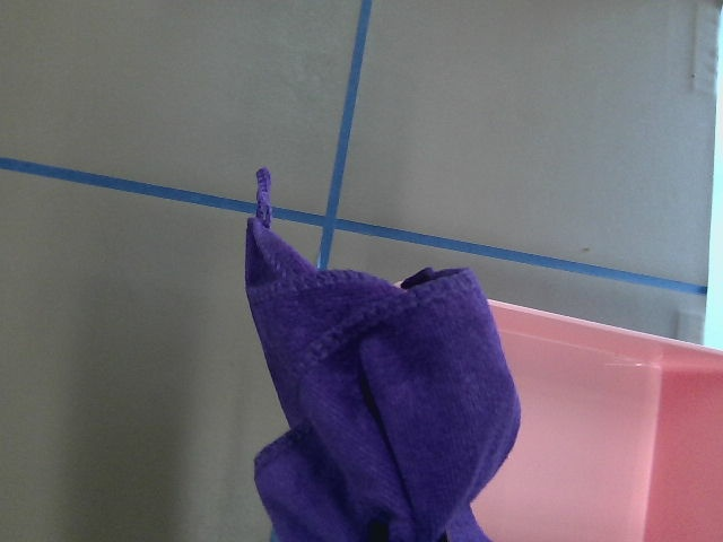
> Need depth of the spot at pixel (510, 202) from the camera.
20.4 inches
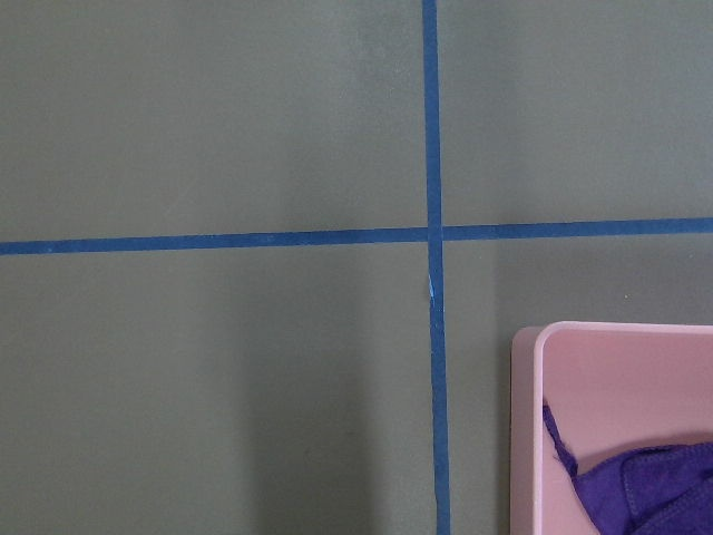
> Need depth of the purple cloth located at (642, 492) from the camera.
13.1 inches
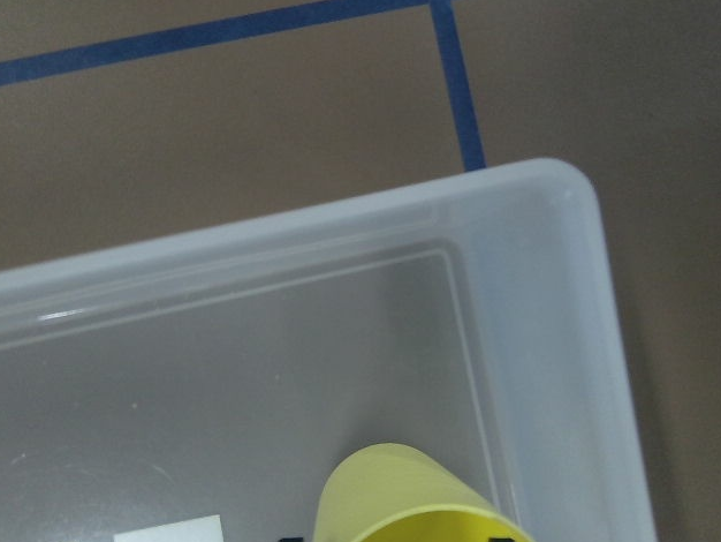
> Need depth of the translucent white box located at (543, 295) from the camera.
6.7 inches
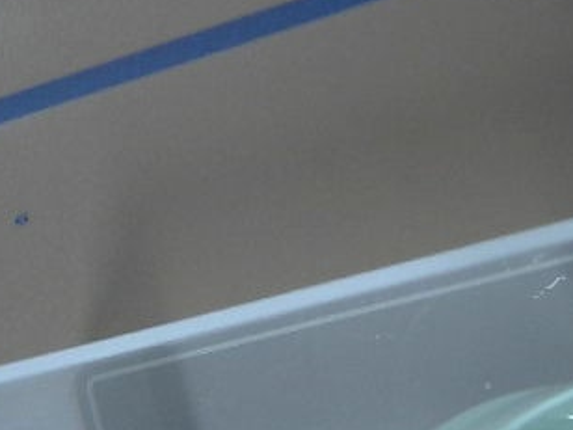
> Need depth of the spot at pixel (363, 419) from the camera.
11.5 inches
